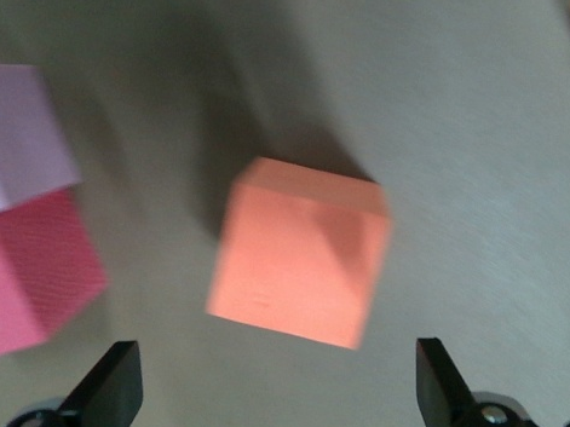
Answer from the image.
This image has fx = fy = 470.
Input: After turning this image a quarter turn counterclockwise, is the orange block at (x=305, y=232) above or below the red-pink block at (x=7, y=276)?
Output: Above
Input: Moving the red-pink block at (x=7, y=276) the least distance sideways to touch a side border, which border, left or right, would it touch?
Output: Left
